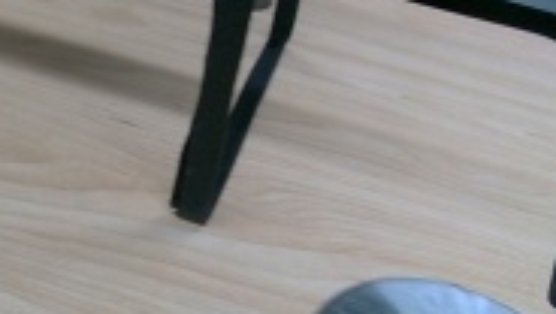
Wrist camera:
Checking: how far is the point at (460, 67) from the point at (442, 267), in millimeters? 213 millimetres
How far off is the point at (509, 146) from the point at (509, 37), in millimeters? 170 millimetres
Range to the point at (80, 119), in millimeters? 327 millimetres
What's the camera depth reading for the point at (509, 146), in millimeters? 399 millimetres
Ranking the point at (412, 173) and the point at (460, 67) by distance from the camera, which comes out farther? the point at (460, 67)
Estimate the real-world distance between the point at (80, 119) and the point at (161, 125). (in millimeters) 42 millimetres
